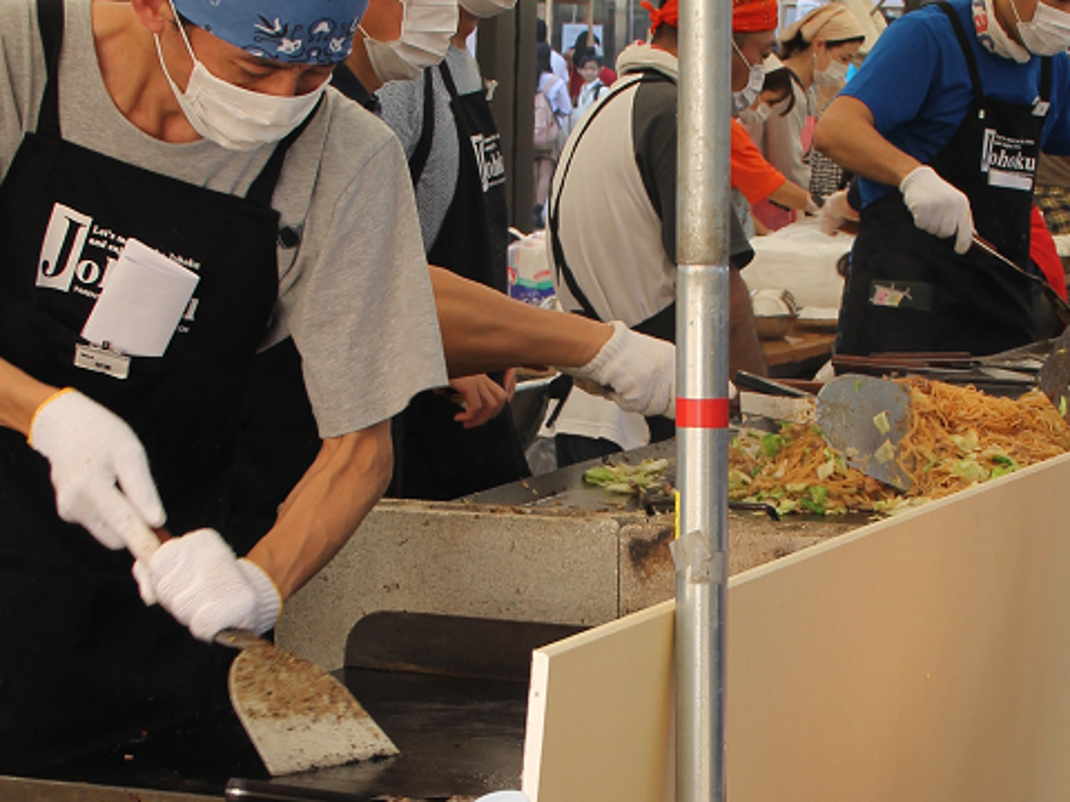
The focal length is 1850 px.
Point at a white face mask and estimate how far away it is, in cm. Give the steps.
Pixel: (237, 108)
Opposite edges: (168, 81), (297, 125)
Size in the image = √((297 − 168)² + (125 − 81)²) = 136 px
Physical size ≈ 13.2 cm
Depth = focal length × physical size / size in the image = 1850 × 13.2 / 136 = 179.6 cm
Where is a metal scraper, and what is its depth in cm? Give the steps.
Pixel: (290, 702)
Opposite edges: (130, 549), (357, 760)
Size in the image = √((357 − 130)² + (760 − 549)²) = 310 px
Physical size ≈ 27.8 cm
Depth = focal length × physical size / size in the image = 1850 × 27.8 / 310 = 165.9 cm
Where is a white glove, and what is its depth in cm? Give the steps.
Pixel: (96, 468)
Opposite edges: (52, 397), (137, 533)
Size in the image = √((137 − 52)² + (533 − 397)²) = 160 px
Physical size ≈ 14.9 cm
Depth = focal length × physical size / size in the image = 1850 × 14.9 / 160 = 172.3 cm
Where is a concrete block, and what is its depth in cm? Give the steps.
Pixel: (460, 571)
Opposite edges: (286, 607), (616, 549)
Size in the image = √((616 − 286)² + (607 − 549)²) = 335 px
Physical size ≈ 37.7 cm
Depth = focal length × physical size / size in the image = 1850 × 37.7 / 335 = 208.2 cm
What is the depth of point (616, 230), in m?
3.014
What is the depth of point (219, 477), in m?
2.015
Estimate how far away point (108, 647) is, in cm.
189.2
